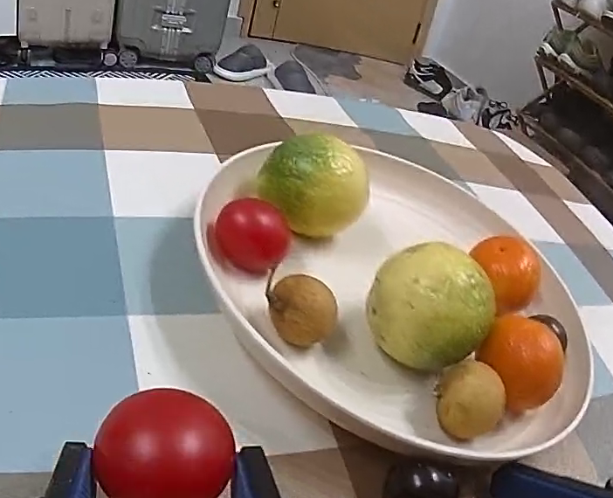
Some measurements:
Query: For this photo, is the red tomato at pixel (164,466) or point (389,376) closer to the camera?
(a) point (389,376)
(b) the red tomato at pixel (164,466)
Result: b
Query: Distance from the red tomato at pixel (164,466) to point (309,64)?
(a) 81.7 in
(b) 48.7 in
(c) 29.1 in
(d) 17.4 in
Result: a
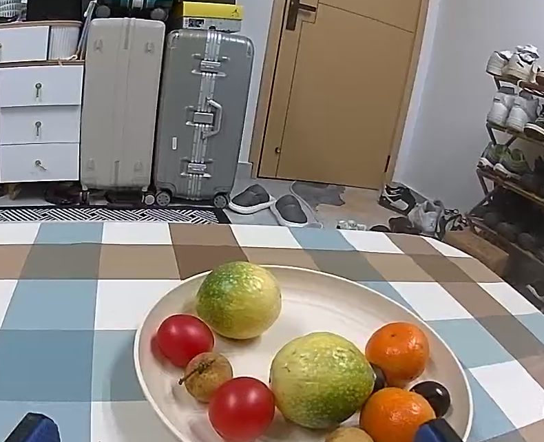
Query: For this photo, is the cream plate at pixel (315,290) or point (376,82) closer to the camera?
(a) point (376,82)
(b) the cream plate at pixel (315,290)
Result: b
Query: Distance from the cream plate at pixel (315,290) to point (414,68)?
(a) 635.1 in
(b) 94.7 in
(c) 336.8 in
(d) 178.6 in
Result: b
